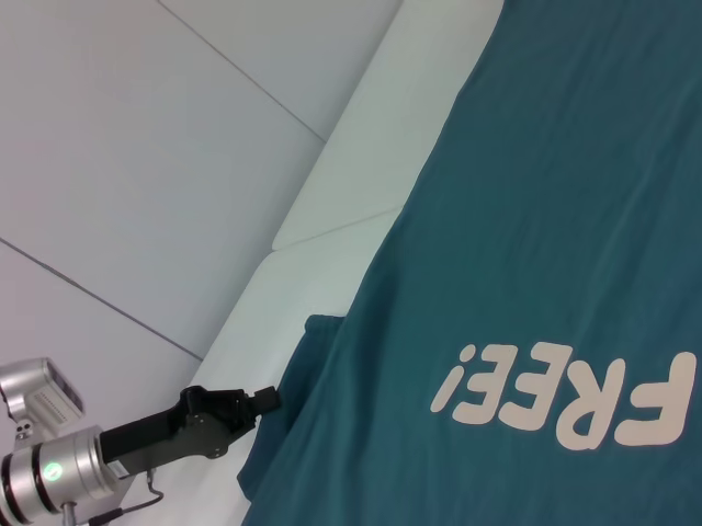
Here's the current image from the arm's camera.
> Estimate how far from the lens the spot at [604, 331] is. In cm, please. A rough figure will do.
The depth is 36 cm.
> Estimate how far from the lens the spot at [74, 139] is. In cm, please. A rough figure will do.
The depth is 85 cm.
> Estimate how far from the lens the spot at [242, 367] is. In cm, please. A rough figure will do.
The depth is 76 cm.
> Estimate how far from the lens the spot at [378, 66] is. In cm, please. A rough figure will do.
The depth is 104 cm.
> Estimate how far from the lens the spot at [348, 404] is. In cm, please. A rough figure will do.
The depth is 50 cm.
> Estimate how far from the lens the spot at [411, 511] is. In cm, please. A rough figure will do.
The depth is 40 cm.
